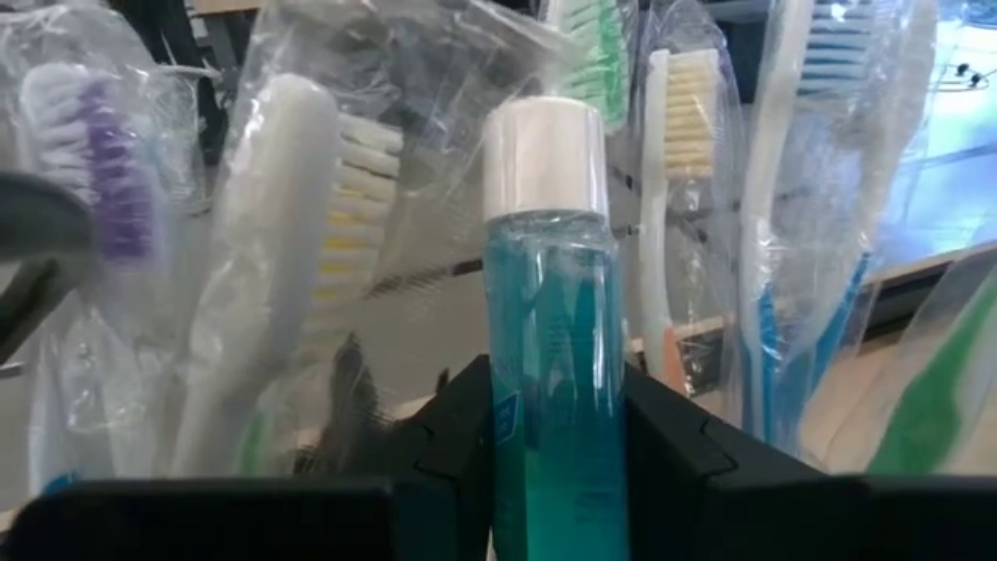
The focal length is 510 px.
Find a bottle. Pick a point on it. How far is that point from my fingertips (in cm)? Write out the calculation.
Where the fingertips would meet: pixel (548, 373), depth ≈ 11.0 cm
Bottle: pixel (552, 262), depth ≈ 8.3 cm
Ahead = object depth − fingertip depth = 8.3 − 11.0 = -2.7 cm
Right of the fingertips ≈ -0.2 cm
Down from the fingertips ≈ -2.3 cm
Total distance = √(ahead² + right² + down²) = √((-2.7)² + (-0.2)² + (-2.3)²) = 3.6 cm
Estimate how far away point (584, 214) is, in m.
0.086
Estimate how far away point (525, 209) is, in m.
0.085
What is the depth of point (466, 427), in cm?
7.1
